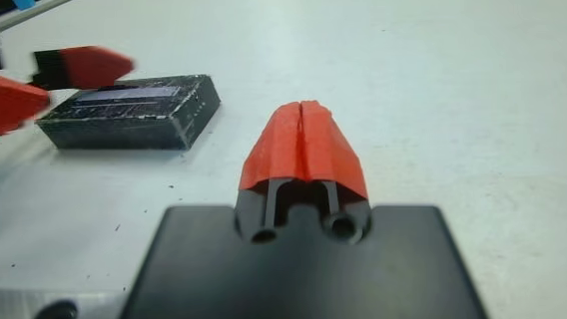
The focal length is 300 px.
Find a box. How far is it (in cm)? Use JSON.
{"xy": [157, 113], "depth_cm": 18.3}
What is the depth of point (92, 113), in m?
0.20
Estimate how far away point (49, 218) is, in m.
0.16
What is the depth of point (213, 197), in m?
0.15
